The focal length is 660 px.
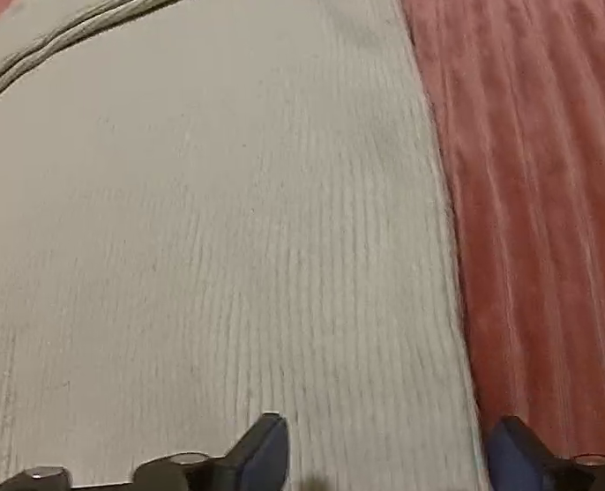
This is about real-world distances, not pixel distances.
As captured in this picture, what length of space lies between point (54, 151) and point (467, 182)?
0.785ft

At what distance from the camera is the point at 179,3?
0.383m

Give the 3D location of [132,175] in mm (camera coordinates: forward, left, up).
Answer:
(288, 76, 31)

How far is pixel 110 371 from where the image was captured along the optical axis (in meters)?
0.232

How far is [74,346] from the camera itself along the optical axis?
0.249m

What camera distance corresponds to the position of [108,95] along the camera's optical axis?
350mm

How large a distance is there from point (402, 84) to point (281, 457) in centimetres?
15.1

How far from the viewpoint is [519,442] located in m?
0.111

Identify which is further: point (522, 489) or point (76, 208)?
point (76, 208)

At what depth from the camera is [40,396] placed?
246 millimetres

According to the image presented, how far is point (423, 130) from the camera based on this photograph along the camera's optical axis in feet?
0.696

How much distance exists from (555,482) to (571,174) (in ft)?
0.371

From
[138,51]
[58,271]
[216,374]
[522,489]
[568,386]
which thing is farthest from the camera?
[138,51]

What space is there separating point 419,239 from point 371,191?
31 millimetres

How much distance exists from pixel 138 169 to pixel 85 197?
3.3 cm

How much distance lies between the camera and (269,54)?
29.1cm

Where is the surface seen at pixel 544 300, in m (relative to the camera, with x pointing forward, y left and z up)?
(0.167, -0.064, -0.014)

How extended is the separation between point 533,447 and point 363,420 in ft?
0.220

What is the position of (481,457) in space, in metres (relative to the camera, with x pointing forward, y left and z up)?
(0.151, -0.043, -0.052)

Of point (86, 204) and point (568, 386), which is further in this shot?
point (86, 204)

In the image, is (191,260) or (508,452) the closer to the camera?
(508,452)

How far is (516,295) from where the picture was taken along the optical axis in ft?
0.562

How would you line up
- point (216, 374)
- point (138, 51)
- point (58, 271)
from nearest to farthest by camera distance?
point (216, 374) < point (58, 271) < point (138, 51)
